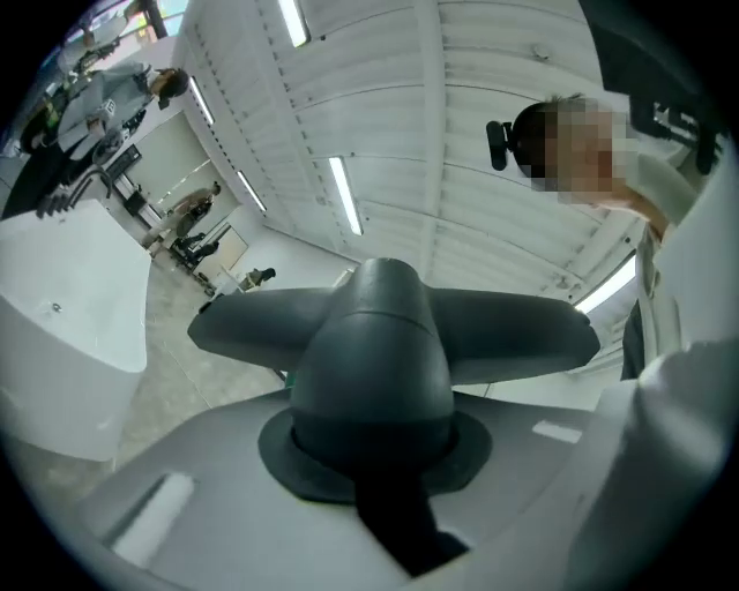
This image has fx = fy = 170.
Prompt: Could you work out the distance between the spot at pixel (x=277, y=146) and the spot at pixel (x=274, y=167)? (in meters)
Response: 0.65

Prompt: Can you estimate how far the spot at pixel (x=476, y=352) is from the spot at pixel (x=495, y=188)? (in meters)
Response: 1.96

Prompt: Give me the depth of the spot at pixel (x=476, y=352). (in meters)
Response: 0.09

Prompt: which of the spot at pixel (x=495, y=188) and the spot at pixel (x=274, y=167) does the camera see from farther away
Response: spot at pixel (x=274, y=167)

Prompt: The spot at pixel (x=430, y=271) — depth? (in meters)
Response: 2.89

